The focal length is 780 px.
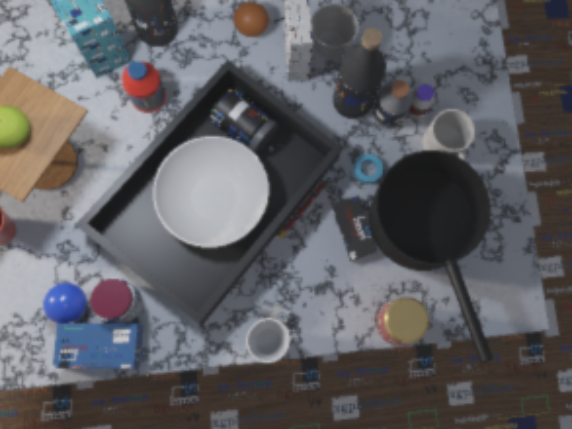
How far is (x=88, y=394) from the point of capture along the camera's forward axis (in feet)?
6.67

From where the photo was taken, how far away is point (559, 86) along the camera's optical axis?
220.7cm

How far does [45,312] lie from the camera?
1332 mm

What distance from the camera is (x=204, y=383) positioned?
2040 millimetres

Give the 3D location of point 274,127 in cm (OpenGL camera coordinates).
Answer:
(-2.0, 15.5, -139.0)

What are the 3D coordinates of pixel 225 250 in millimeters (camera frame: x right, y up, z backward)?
(-103, -61, -1402)

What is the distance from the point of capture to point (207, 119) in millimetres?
1445

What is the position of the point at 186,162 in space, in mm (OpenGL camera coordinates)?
(-173, 93, -1405)

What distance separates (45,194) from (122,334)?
294 mm

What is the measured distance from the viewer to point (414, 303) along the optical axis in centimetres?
128.4

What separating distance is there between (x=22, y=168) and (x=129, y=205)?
22.8 cm

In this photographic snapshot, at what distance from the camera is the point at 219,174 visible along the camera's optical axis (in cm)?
142.2

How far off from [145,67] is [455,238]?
0.62 metres

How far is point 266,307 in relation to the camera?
1.36 m

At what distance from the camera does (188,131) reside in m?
1.44
